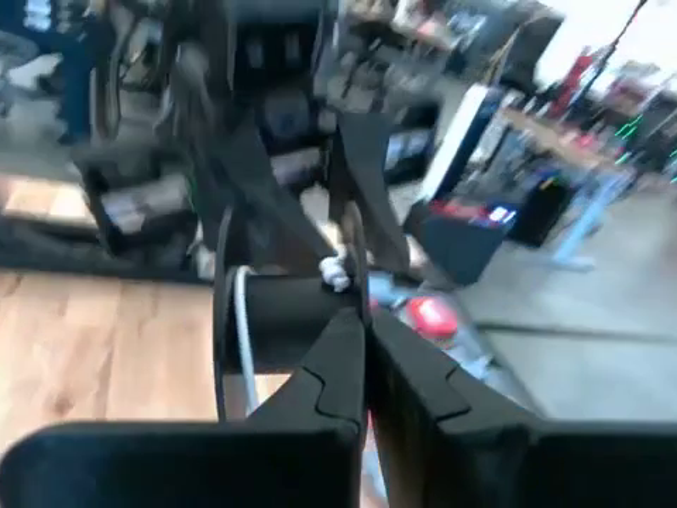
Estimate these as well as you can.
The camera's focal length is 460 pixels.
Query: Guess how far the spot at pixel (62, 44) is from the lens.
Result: 170.8 cm
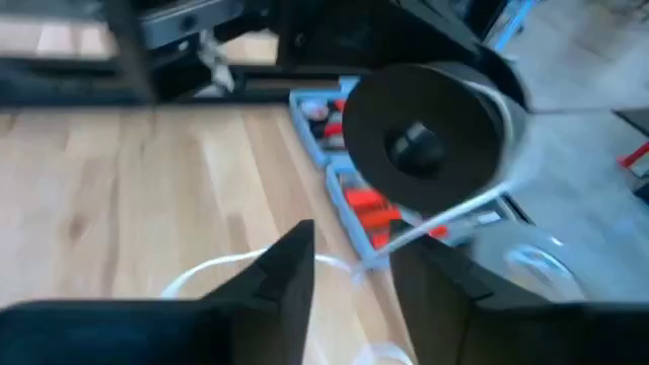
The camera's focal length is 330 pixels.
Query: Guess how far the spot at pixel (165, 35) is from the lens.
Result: 10.9 cm
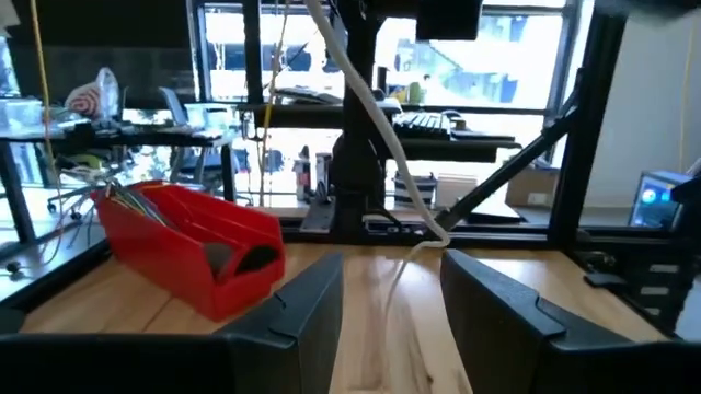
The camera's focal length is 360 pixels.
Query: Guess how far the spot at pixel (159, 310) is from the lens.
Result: 42.0 cm
